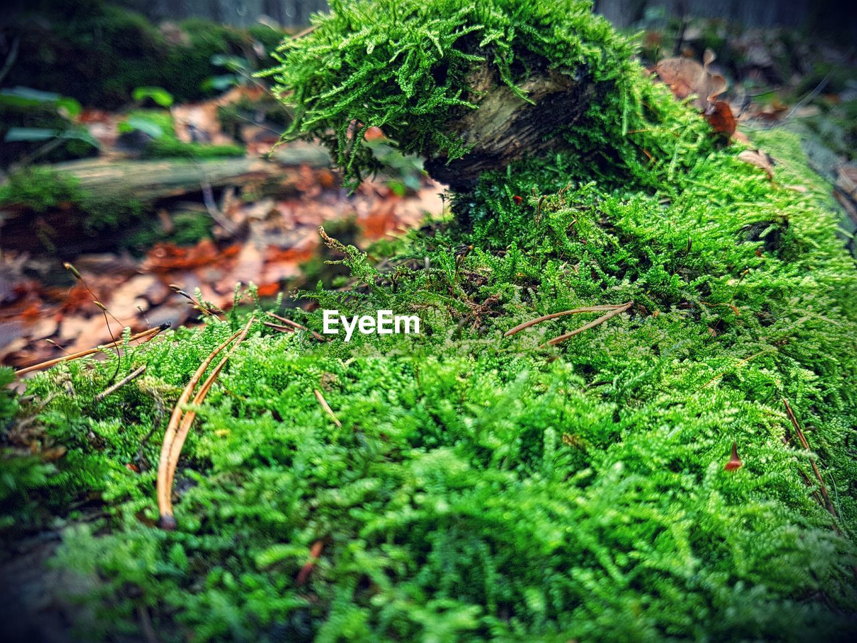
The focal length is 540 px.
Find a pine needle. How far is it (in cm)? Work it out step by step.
Position in the image: (183, 427)
Endpoints: (161, 526), (250, 317)
Apparent span = sqrt((250 - 161)**2 + (526 - 317)**2) = 227 px
Physical span ~ 4.7 cm
Depth = focal length * physical span / apparent span = 540 * 4.7 / 227 = 11.2 cm
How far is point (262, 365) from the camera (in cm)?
12.7
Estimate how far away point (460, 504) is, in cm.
9.3
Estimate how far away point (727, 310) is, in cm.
14.6
